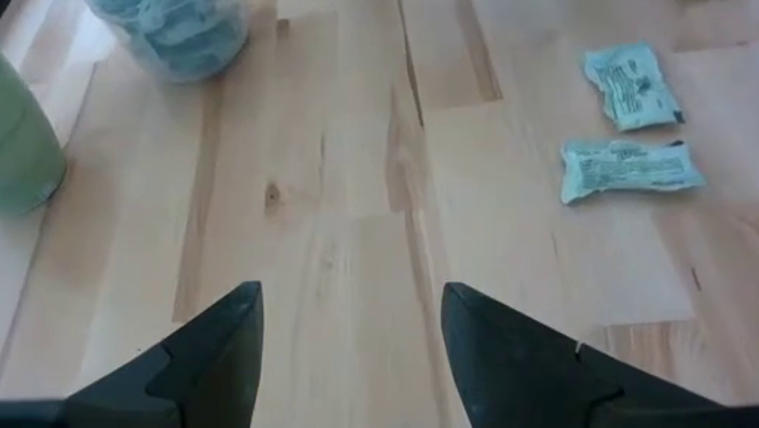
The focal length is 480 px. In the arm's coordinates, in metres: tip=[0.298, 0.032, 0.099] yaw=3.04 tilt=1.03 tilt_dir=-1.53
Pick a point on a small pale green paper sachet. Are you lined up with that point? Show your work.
Small pale green paper sachet: at (610, 165)
Going straight down, the gripper lands at: (394, 420)
Gap right in the picture ≈ 0.109 m
Gap up in the picture ≈ 0.099 m
Picture right, in the arm's axes = (cos(yaw), sin(yaw)) = (cos(3.04), sin(3.04)) = (-0.995, 0.101)
Picture up, in the arm's axes = (-sin(yaw), cos(yaw)) = (-0.101, -0.995)
Move = gap right · picture right + gap up · picture up = 0.109 · (-0.995, 0.101) + 0.099 · (-0.101, -0.995) = (-0.118, -0.087) m
New position = tip + move = (0.298, 0.032) + (-0.118, -0.087) = (0.180, -0.055) m
Distance to move = √((-0.118)² + (-0.087)²) = 0.147 m
Lined up (within 0.02 m)? 0.147 ≥ 0.02, so no
